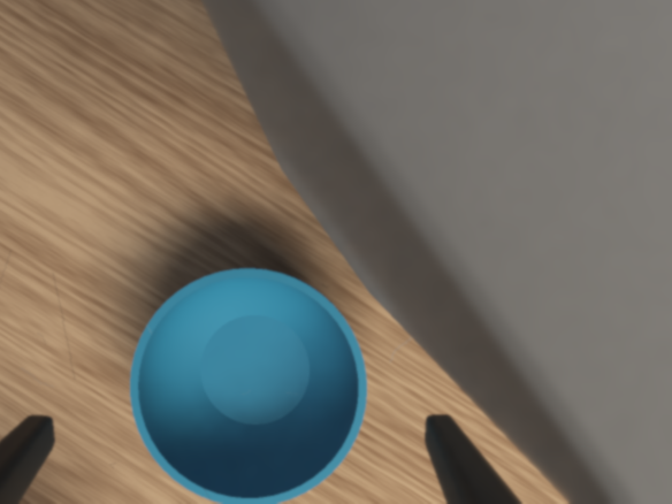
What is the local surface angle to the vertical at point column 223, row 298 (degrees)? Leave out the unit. 44
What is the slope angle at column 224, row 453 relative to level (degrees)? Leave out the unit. 49
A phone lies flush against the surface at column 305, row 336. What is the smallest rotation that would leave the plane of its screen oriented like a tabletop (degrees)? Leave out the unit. 34
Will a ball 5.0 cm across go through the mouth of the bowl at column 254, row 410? Yes
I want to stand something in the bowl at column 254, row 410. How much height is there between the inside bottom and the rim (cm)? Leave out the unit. 2.8
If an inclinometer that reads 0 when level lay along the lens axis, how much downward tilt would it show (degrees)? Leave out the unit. 87
